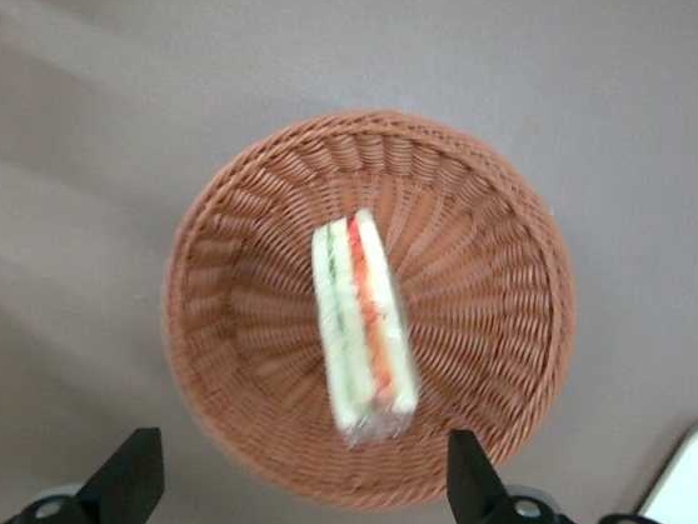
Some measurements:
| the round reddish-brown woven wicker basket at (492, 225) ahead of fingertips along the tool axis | 21cm |
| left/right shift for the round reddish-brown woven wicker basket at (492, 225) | right by 12cm |
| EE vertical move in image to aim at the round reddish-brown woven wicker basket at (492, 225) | up |
